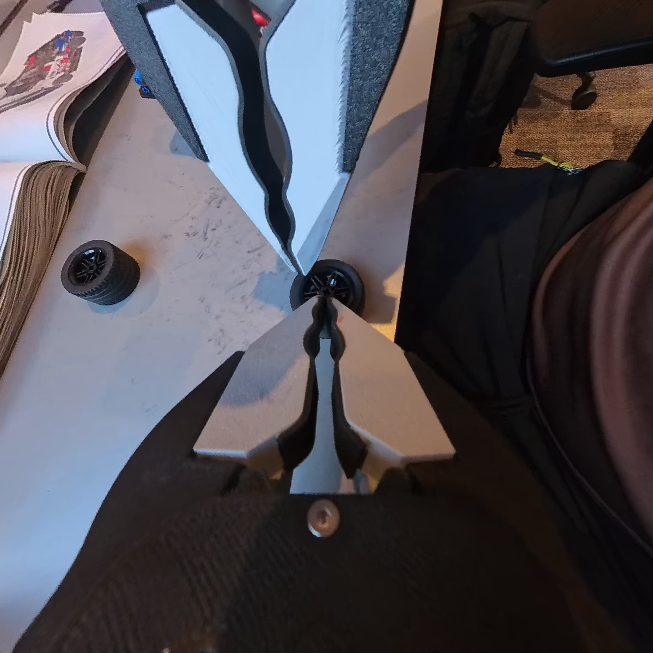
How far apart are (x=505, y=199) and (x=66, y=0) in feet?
2.047

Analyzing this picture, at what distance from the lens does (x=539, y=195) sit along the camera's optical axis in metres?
0.262

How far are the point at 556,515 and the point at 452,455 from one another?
0.227 meters

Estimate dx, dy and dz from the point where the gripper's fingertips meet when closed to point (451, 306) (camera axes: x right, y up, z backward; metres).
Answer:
(0.121, 0.004, -0.111)

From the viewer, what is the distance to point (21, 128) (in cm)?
23.8

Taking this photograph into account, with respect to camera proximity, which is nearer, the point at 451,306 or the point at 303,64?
the point at 303,64

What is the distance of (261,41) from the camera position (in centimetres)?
7.6

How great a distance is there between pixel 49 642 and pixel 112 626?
1.1 centimetres

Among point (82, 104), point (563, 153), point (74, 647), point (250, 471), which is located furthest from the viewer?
point (563, 153)

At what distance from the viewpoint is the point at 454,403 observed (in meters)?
0.077

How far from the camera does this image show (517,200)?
0.872 feet

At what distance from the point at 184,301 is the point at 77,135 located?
24.5 cm

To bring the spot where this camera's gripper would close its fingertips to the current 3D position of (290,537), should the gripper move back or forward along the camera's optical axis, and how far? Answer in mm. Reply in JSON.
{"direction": "back", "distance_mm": 105}

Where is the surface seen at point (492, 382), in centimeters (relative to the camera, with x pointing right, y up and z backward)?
(15.0, -5.0, -24.8)

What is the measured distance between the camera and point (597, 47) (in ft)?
0.675

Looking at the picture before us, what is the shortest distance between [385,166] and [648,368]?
20.1 cm

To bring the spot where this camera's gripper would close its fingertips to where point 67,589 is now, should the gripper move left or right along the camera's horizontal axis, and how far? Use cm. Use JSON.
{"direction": "left", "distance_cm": 4.2}

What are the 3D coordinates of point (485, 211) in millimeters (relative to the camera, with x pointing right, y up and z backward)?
(157, 113, -270)

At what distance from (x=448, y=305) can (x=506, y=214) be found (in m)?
0.104

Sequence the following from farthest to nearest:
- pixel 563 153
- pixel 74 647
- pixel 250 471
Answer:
pixel 563 153 > pixel 250 471 > pixel 74 647

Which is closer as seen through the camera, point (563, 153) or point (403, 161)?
point (403, 161)

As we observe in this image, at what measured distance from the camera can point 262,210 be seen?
119 millimetres

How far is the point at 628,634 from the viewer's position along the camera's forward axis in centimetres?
17.6

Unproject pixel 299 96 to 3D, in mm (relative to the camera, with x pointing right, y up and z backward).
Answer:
(-8, 70, -83)

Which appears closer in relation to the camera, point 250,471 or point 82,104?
point 250,471

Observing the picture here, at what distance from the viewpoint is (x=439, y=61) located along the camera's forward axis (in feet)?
2.120

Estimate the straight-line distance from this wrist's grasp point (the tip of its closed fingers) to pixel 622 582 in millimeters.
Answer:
273
